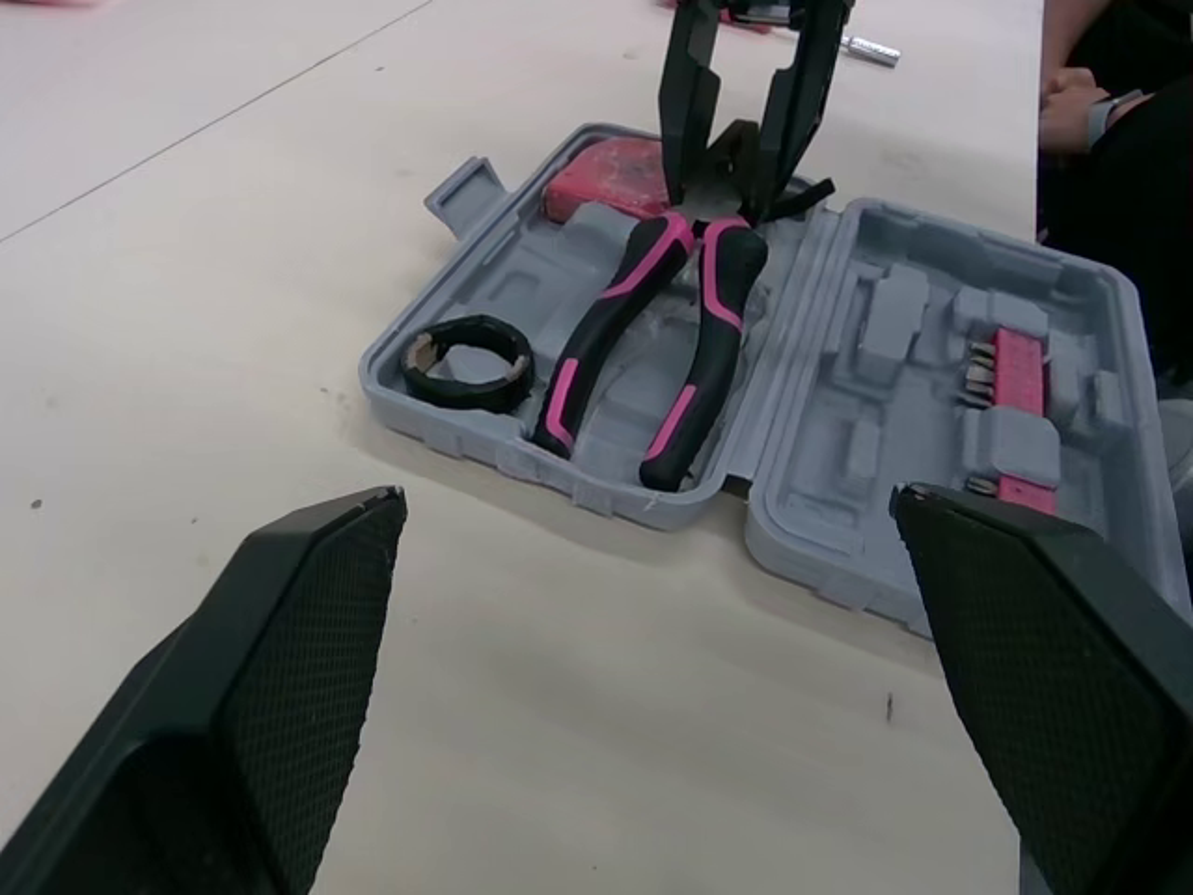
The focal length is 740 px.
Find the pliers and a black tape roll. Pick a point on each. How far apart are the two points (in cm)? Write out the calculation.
Pliers: at (660, 247), depth ≈ 25.1 cm
Black tape roll: at (487, 334), depth ≈ 25.2 cm
Offset in the image plane ≈ 6.6 cm
Depth offset = 25.2 - 25.1 = 0.1 cm
Distance = √(offset in the image plane² + depth offset²) = √(6.6² + 0.1²) = 6.6 cm
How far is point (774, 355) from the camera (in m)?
0.256
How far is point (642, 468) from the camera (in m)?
0.213
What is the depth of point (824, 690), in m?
0.190
